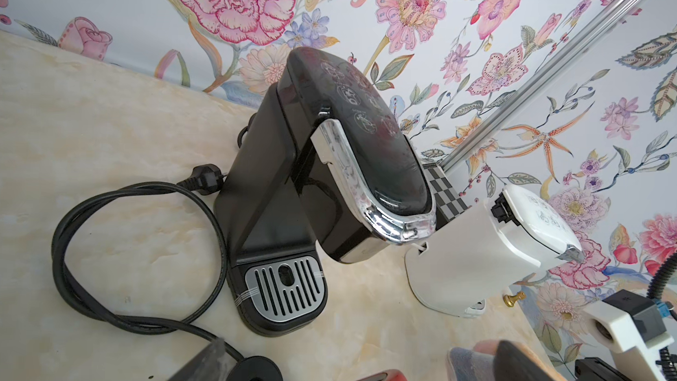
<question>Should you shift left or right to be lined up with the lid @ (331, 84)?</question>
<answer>left</answer>
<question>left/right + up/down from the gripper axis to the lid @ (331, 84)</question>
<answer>left 2.6 centimeters and up 6.7 centimeters</answer>
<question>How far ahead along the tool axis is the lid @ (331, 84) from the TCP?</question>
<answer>18.7 centimeters</answer>
